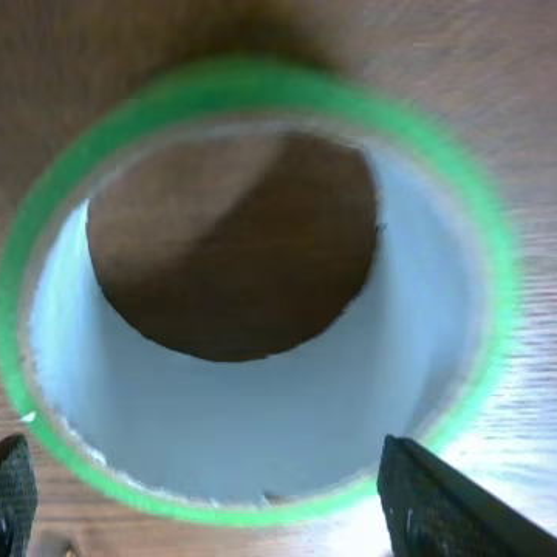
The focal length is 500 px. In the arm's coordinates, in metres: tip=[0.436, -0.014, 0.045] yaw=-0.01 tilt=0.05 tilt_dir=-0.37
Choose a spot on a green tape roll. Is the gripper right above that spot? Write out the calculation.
Green tape roll: pixel (186, 98)
Spot straight below the gripper: (202, 320)
Gap right in the picture ~ -0.003 m
Gap up in the picture ~ 0.065 m
Picture right, in the arm's axes = (cos(yaw), sin(yaw)) = (cos(-0.01), sin(-0.01)) = (1.000, -0.010)
Picture up, in the arm's axes = (-sin(yaw), cos(yaw)) = (0.010, 1.000)
Move = gap right * picture right + gap up * picture up = -0.003 * (1.000, -0.010) + 0.065 * (0.010, 1.000) = (-0.002, 0.065) m
Target = tip + move = (0.436, -0.014) + (-0.002, 0.065) = (0.434, 0.051) m
Distance to move = sqrt((-0.002)**2 + 0.065**2) = 0.065 m
Lined up (within 0.02 m)? 0.065 >= 0.02, so no
